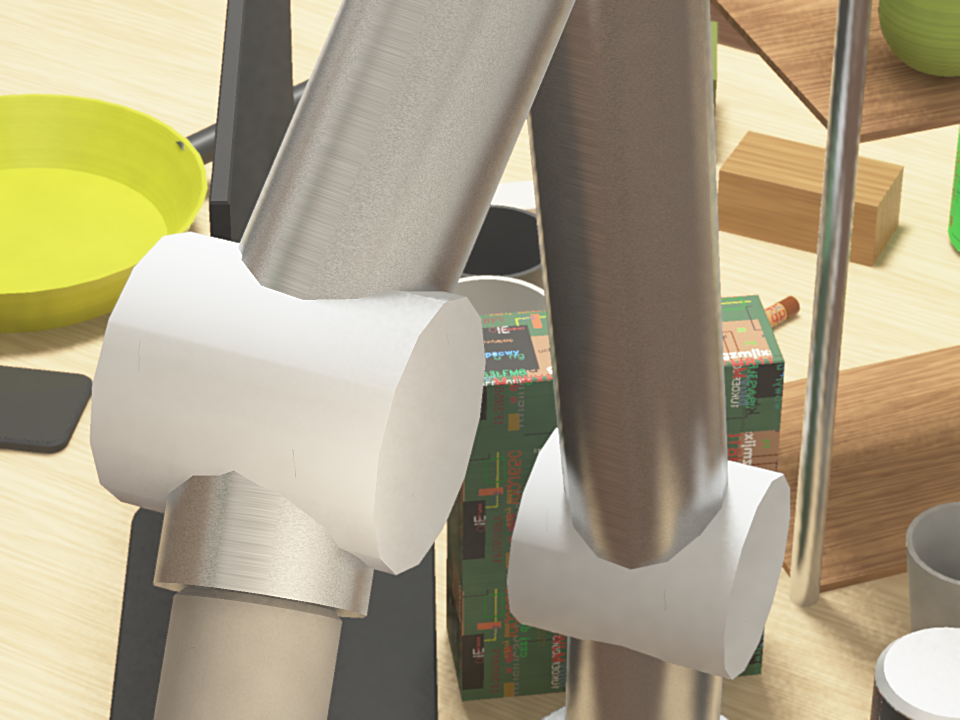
When the spot at (309, 670) and the spot at (356, 667) are compared by camera distance, the farther is the spot at (356, 667).
Measured from the camera, the closer of the spot at (591, 29) and the spot at (295, 52) is the spot at (591, 29).
From the block at (789, 196) to the spot at (423, 115) it is 0.95 meters.
Compared with the spot at (423, 115), the block at (789, 196) is farther from the lens by 0.93 meters.
